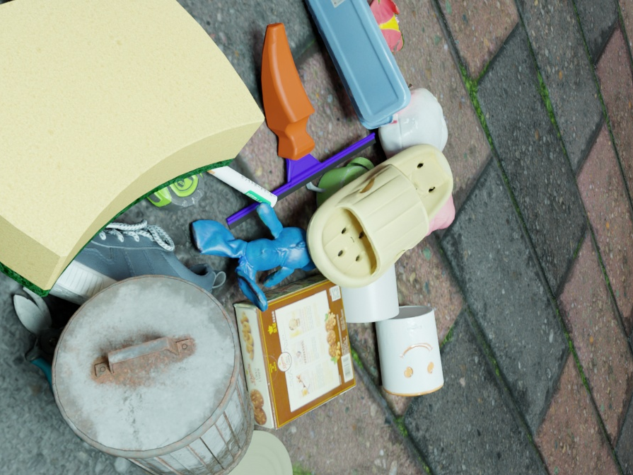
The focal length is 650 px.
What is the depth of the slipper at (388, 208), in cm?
74.9
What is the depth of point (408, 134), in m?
0.85
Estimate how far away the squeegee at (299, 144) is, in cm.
73.8
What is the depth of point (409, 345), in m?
0.84
